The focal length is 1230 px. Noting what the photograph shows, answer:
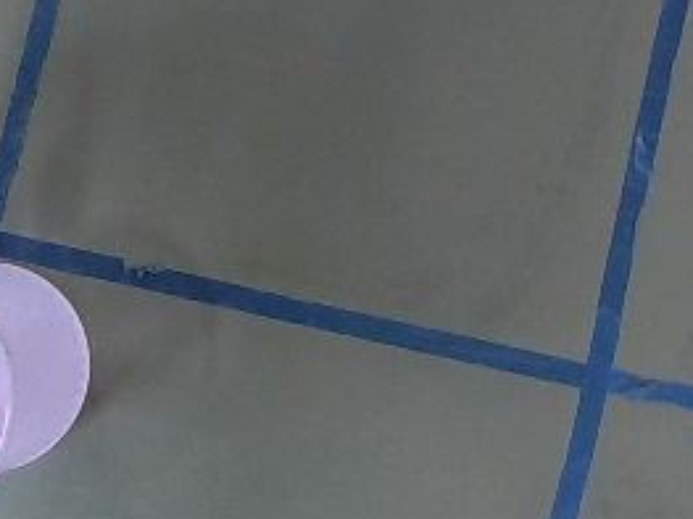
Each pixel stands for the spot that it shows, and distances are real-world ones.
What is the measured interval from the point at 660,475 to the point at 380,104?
7.16 inches

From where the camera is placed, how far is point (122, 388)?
0.496m

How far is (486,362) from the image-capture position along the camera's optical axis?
483 mm

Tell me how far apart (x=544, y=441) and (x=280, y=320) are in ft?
0.373

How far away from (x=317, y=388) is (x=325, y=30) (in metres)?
0.142

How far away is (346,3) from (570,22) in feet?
0.293

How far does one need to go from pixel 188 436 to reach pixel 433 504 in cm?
10.0

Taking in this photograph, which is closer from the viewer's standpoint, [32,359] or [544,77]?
[32,359]

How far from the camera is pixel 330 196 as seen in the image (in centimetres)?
48.6

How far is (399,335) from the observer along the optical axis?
48.6 centimetres

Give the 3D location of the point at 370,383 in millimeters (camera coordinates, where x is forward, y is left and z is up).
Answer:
(487, -10, -48)

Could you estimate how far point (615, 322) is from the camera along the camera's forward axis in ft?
1.569

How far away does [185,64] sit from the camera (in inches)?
19.28

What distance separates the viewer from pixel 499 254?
0.481 meters

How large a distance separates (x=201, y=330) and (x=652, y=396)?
0.179 meters

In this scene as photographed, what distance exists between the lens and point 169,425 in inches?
19.48

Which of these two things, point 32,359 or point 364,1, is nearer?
point 32,359

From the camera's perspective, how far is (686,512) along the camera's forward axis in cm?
47.8

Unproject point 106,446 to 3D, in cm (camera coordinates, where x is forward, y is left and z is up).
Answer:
(49.8, 9.4, -7.3)

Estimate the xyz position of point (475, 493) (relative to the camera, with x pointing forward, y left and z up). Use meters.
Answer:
(0.485, -0.051, -0.091)

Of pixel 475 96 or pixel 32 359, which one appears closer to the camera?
pixel 32 359
